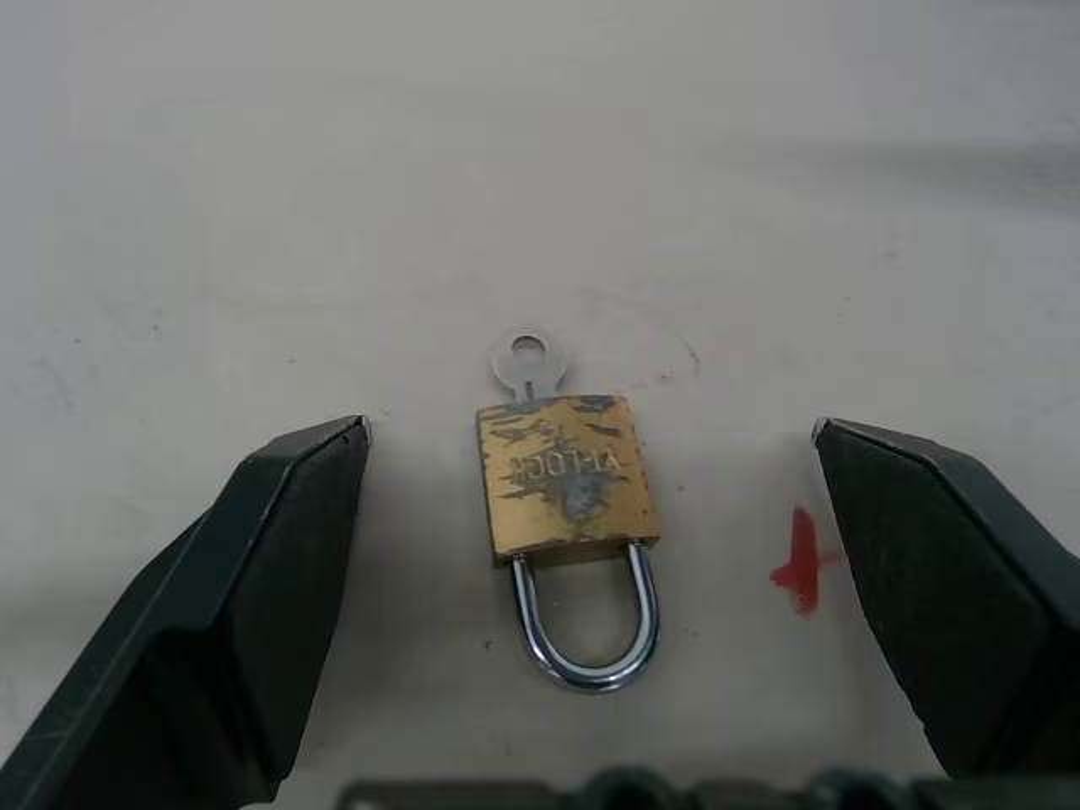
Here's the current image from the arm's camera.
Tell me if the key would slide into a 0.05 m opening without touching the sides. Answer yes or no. Yes.
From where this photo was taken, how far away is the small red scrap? It's about 0.10 m away.
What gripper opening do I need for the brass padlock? Approximately 0.02 m.
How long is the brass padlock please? 0.06 m.
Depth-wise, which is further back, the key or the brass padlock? the key
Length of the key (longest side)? Somewhere around 0.06 m.
